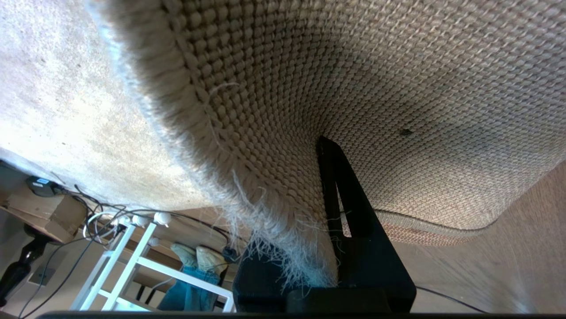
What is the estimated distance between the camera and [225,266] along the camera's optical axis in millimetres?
1297

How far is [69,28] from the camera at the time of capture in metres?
0.290

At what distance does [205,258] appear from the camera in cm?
128.8

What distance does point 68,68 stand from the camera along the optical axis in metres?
0.354

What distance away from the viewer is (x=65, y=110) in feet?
1.531

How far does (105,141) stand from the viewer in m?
0.535

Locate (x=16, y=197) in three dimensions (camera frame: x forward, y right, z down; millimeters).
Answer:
(1026, -966, 117)

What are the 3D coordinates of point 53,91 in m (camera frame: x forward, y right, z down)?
(0.419, -0.340, -0.107)

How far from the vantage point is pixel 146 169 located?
604mm

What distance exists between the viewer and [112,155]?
59.1cm

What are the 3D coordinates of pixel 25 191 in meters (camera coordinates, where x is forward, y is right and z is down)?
(1.036, -0.943, 0.094)

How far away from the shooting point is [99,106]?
0.424 meters
